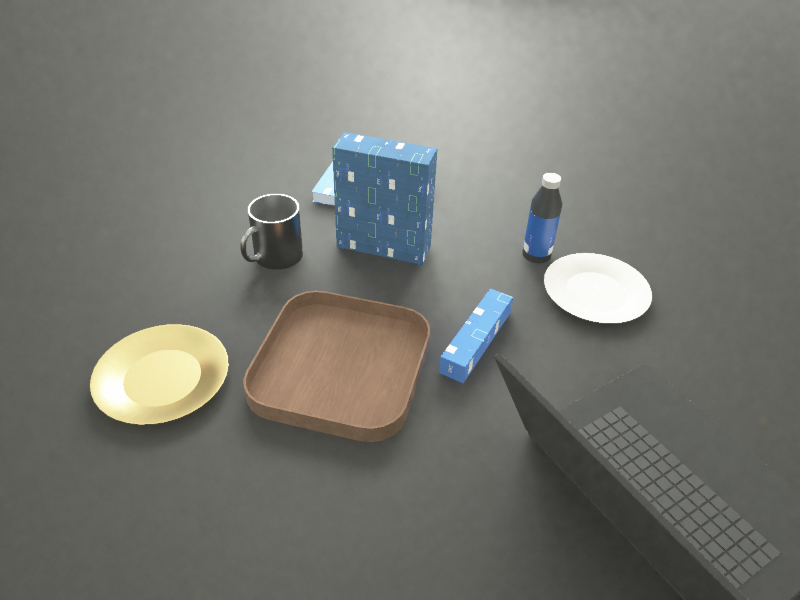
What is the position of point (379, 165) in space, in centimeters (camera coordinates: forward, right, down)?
(113.1, -3.3, -21.9)

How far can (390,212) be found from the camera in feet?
3.89

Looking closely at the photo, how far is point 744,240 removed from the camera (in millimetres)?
1322

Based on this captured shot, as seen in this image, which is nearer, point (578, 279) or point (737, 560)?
point (737, 560)

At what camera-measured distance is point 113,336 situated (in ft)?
3.58

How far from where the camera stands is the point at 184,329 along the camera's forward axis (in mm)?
1086

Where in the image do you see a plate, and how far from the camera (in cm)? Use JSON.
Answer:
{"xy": [159, 374], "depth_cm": 103.2}

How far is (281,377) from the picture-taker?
103.5 centimetres

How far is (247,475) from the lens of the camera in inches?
35.92

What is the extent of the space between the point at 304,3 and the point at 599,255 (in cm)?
142.4

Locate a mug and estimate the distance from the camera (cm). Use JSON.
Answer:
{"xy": [274, 237], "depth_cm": 117.6}

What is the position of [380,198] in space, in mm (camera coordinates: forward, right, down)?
(1173, -33, -171)

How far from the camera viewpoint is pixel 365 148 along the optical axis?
1136 mm

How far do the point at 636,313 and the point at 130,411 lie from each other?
2.604 ft

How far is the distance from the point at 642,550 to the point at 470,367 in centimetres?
34.5

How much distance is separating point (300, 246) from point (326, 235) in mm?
84

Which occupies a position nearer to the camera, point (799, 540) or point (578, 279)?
point (799, 540)

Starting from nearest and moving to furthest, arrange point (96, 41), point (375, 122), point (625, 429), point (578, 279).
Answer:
1. point (625, 429)
2. point (578, 279)
3. point (375, 122)
4. point (96, 41)

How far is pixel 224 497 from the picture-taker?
2.912 feet
